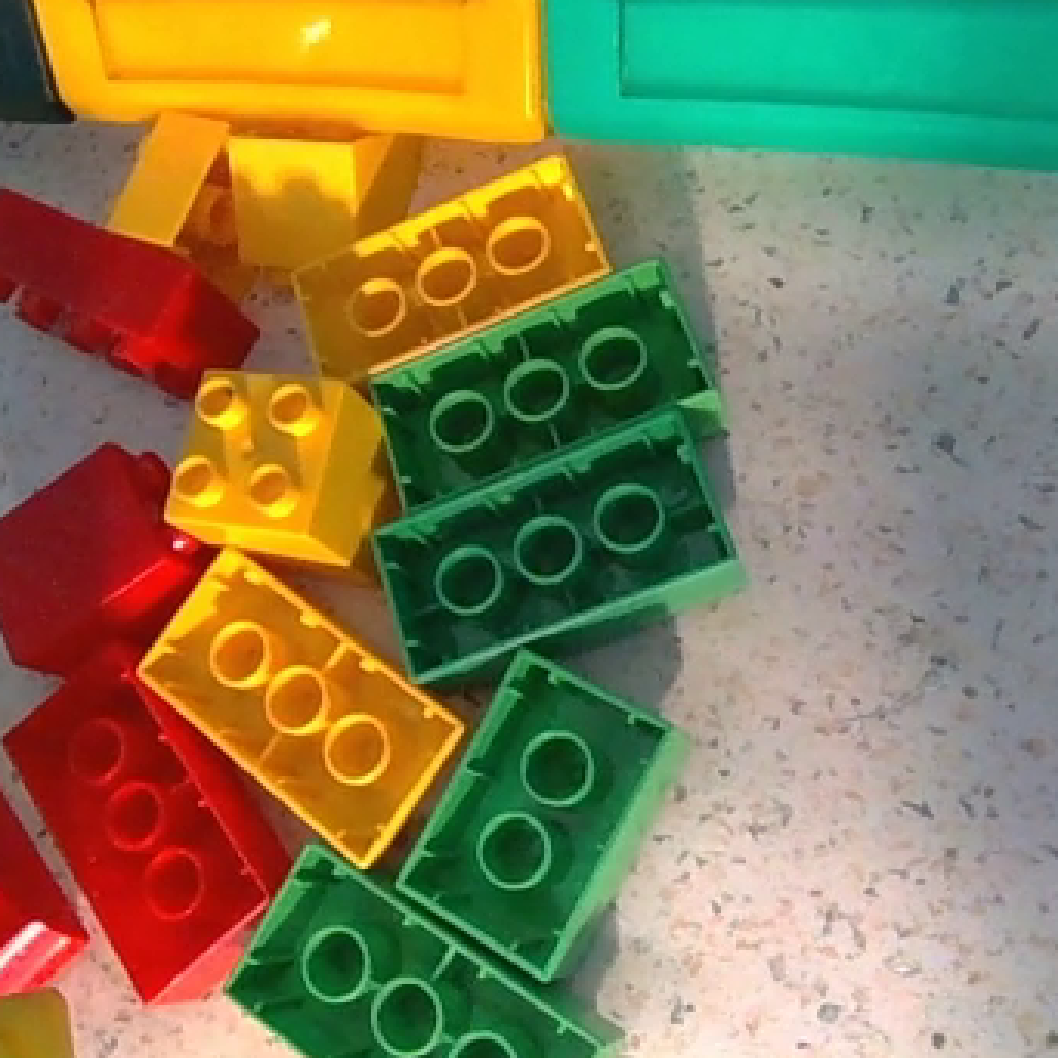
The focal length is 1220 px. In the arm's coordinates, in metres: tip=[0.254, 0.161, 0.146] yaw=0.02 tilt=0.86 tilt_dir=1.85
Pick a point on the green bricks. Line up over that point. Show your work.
Green bricks: at (416, 1028)
Going straight down, the gripper lands at: (732, 951)
Error right in the image ≈ -0.053 m
Error up in the image ≈ -0.012 m
Image right, in the arm's axes = (cos(yaw), sin(yaw)) = (cos(0.02), sin(0.02)) = (1.000, 0.020)
Image up, in the arm's axes = (-sin(yaw), cos(yaw)) = (-0.020, 1.000)
Move = error right × image right + error up × image up = -0.053 × (1.000, 0.020) + (-0.012) × (-0.020, 1.000) = (-0.053, -0.013) m
Goal = tip + move = (0.254, 0.161) + (-0.053, -0.013) = (0.201, 0.148) m
Distance to move = √((-0.053)² + (-0.013)²) = 0.055 m
Lined up already (within 0.02 m)? 0.055 ≥ 0.02, so no
